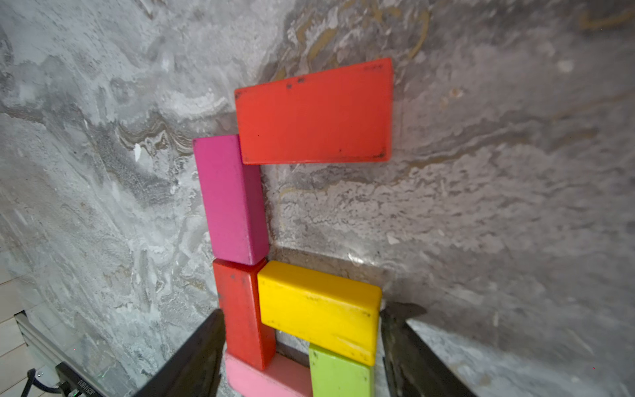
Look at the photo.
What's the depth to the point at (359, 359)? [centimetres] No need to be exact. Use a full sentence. The distance between the lens and the point at (359, 359) is 10 centimetres.
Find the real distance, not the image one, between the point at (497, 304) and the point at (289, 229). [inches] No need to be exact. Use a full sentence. The segment joining the point at (497, 304) and the point at (289, 229) has a length of 4 inches.
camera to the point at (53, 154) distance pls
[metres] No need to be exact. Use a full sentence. The point at (53, 154) has a depth from the camera of 0.21 metres.
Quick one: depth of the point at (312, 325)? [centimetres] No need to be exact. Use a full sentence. From where the picture was taken, the point at (312, 325) is about 11 centimetres away.
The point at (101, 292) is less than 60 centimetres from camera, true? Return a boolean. true
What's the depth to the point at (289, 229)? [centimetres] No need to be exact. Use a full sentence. The z-distance from the camera to the point at (289, 229) is 12 centimetres.
